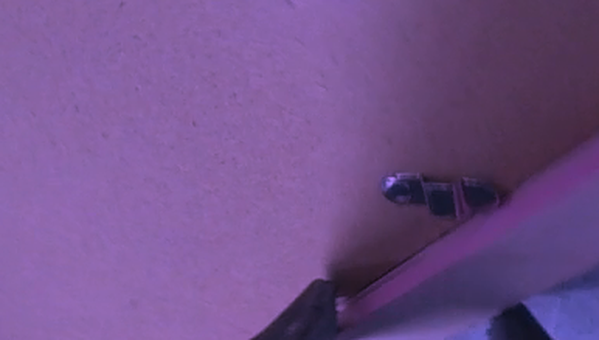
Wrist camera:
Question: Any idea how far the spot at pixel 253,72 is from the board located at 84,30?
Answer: ~3.2 centimeters

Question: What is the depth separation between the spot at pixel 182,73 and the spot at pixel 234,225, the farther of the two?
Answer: ~2.6 centimeters

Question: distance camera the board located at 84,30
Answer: ~13.4 centimeters

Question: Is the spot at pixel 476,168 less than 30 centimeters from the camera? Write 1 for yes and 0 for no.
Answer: 1

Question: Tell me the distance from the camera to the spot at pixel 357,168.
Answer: ~13.2 centimeters

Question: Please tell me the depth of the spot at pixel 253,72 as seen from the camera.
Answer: ~12.6 centimeters

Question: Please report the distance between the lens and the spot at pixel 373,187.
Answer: ~13.4 centimeters

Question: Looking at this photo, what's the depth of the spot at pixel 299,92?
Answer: ~12.5 centimeters

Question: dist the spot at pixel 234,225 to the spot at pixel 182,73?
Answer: ~4.1 centimeters

